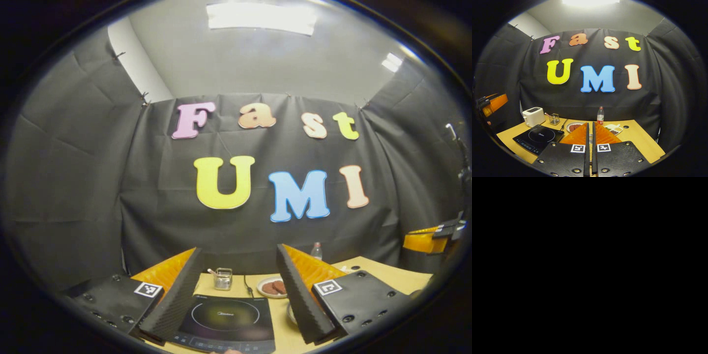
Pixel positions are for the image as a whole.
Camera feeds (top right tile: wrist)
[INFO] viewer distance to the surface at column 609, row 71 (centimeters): 78
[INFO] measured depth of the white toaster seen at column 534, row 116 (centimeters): 52
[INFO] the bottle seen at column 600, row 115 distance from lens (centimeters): 66
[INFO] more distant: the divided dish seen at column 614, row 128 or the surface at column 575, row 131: divided dish seen at column 614, row 128
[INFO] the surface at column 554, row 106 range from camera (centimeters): 83
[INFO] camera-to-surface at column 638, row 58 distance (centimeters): 74
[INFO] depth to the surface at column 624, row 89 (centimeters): 76
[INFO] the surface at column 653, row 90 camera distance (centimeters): 66
